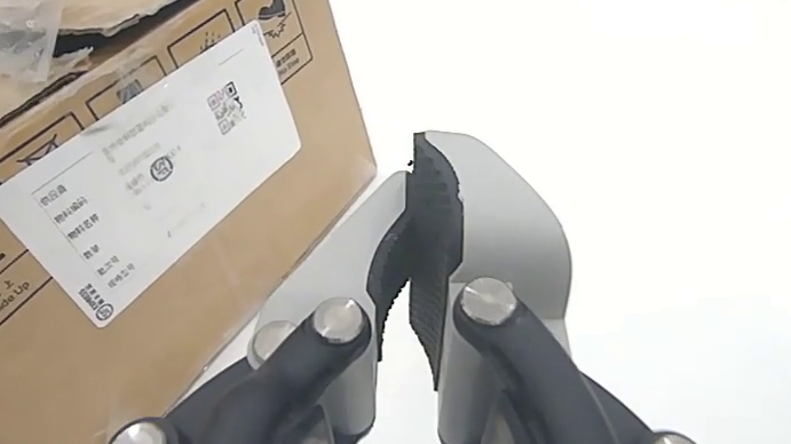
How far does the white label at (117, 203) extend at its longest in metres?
Best guess, 0.127 meters.
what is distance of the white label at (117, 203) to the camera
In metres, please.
I'd say 0.217 meters.
